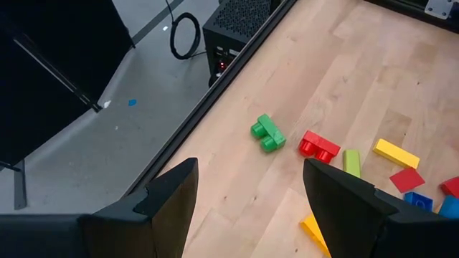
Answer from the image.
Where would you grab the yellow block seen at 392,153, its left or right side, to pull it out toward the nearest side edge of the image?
right
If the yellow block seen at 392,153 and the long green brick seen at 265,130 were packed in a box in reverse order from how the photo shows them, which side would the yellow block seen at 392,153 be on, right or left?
left
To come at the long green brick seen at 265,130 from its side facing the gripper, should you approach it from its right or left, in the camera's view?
left
